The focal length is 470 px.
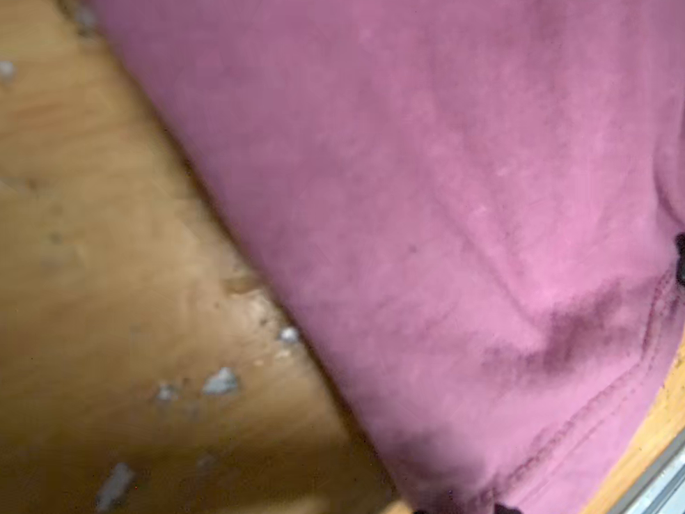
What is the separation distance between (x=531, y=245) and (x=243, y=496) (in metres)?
0.068

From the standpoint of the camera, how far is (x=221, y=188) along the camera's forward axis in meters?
0.069

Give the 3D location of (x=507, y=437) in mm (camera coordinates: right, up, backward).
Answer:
(38, -39, -101)

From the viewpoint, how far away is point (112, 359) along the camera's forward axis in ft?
0.241

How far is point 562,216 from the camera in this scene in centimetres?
8.8

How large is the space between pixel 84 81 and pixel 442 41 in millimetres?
46

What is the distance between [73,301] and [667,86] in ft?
0.382

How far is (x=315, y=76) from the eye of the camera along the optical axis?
0.212 feet

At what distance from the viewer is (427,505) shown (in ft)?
0.326

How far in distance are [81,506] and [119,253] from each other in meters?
0.035

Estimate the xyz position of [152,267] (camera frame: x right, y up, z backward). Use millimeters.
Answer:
(-25, -1, -72)

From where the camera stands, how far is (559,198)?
3.37 inches

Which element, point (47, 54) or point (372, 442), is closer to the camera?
point (47, 54)

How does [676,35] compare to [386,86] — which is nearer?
[386,86]

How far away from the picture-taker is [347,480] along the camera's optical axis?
0.320ft

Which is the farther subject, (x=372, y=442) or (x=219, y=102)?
(x=372, y=442)

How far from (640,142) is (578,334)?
44 millimetres

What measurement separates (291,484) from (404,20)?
7.8 centimetres

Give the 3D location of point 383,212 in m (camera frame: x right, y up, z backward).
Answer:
(0.007, 0.006, -0.074)

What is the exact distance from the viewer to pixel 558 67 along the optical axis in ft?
0.244

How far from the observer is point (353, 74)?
0.065 m

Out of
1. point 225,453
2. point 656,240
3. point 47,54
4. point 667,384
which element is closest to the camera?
point 47,54

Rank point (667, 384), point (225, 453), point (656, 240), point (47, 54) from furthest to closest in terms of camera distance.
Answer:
1. point (667, 384)
2. point (656, 240)
3. point (225, 453)
4. point (47, 54)
